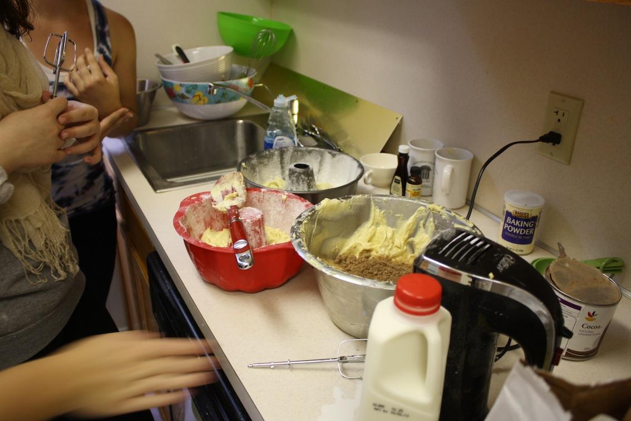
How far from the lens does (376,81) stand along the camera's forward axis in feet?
4.81

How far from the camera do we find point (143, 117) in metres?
1.72

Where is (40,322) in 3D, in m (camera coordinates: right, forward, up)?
(-0.57, 1.01, -0.23)

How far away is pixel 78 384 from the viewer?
63 cm

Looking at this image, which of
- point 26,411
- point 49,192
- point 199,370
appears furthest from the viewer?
point 49,192

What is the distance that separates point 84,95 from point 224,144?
56 cm

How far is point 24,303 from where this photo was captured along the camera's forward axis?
0.97m

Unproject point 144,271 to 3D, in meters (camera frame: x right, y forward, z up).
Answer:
(-0.53, 1.51, -0.19)

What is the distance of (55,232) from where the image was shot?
103 cm

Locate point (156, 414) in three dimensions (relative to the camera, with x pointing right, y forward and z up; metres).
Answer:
(-0.61, 1.87, -0.78)

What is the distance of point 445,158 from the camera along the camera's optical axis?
120cm

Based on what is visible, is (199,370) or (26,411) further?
(199,370)

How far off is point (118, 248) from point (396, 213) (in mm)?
1312

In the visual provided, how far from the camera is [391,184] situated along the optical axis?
126 cm

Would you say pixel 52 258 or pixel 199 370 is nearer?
pixel 199 370

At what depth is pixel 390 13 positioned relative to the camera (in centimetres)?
135

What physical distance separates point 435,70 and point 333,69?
507mm

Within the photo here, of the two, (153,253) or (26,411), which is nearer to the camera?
(26,411)

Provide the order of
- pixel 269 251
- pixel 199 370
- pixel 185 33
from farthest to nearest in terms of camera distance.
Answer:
pixel 185 33 > pixel 269 251 > pixel 199 370

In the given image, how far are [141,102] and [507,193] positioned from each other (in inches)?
48.7

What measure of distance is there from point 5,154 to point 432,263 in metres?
0.76

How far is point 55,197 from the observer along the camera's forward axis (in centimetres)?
146

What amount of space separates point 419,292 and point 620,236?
2.07ft
